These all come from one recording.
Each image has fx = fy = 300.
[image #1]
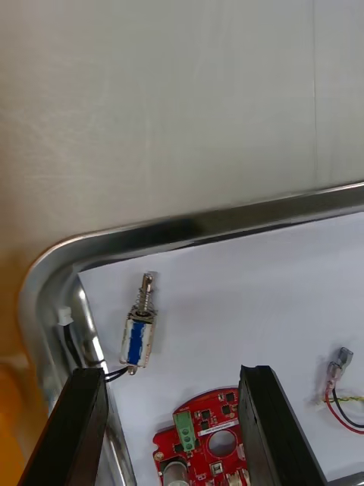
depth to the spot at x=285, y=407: 8.5 centimeters
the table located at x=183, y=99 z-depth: 15.2 centimeters
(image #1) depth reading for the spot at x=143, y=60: 14.5 centimeters
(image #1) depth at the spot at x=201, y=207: 16.5 centimeters
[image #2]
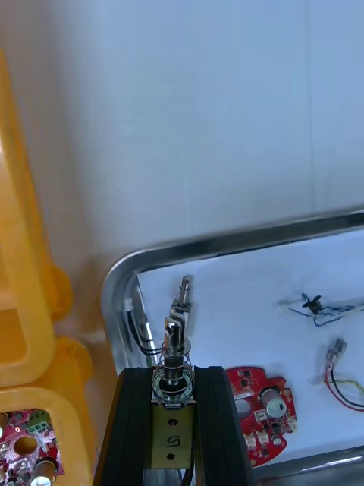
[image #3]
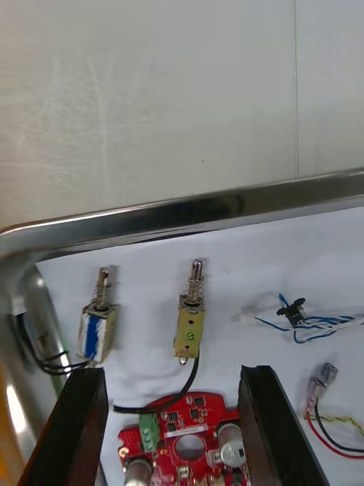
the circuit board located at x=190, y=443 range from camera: 18.8 centimeters
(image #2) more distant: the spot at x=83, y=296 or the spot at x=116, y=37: the spot at x=83, y=296
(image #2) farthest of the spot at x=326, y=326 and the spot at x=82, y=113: the spot at x=326, y=326
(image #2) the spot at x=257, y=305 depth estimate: 23.9 centimeters
